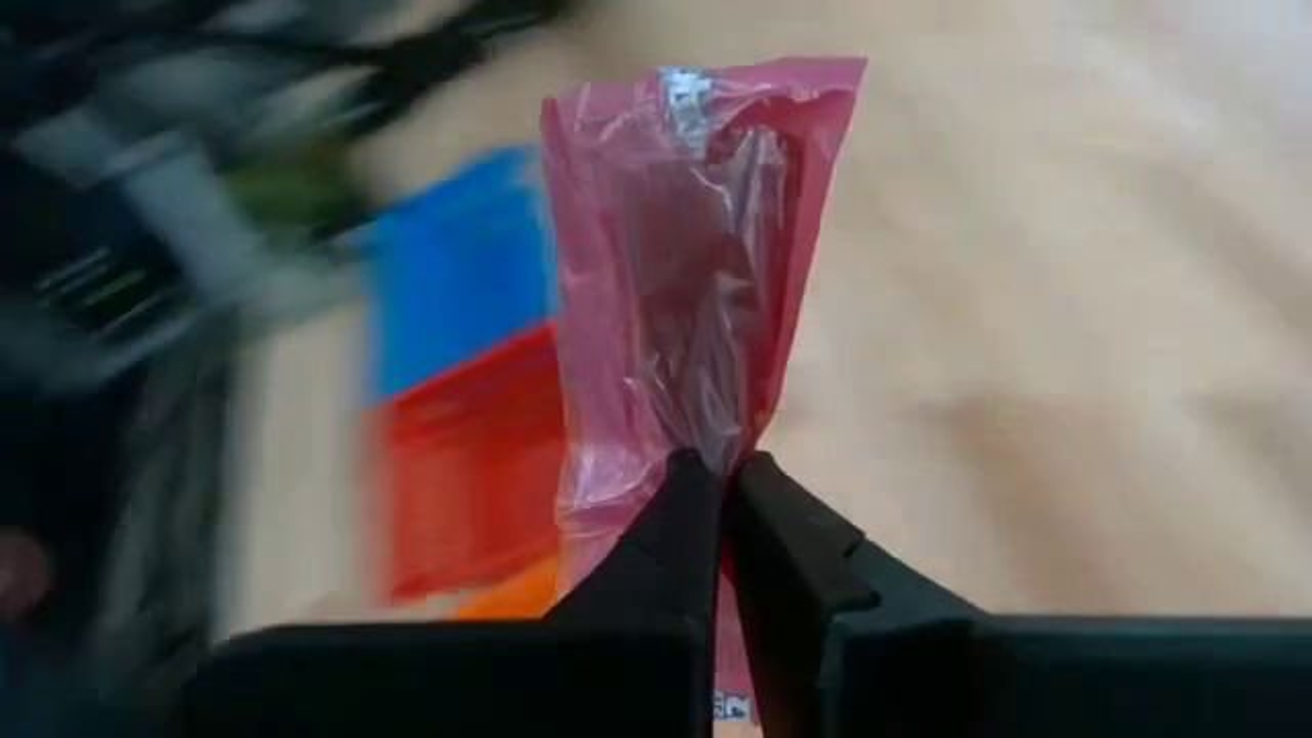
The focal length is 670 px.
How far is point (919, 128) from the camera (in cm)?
36.9
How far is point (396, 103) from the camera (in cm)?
61.6
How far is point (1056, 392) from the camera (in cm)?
28.1
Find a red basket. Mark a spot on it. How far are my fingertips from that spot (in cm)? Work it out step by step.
Where the fingertips would meet: pixel (733, 485), depth ≈ 10.9 cm
Red basket: pixel (476, 423), depth ≈ 39.2 cm
Forward = object depth - fingertip depth = 39.2 - 10.9 = 28.3 cm
Right of the fingertips ≈ -12.4 cm
Down from the fingertips ≈ 1.2 cm
Total distance = √(forward² + right² + down²) = √(28.3² + (-12.4)² + 1.2²) = 30.9 cm
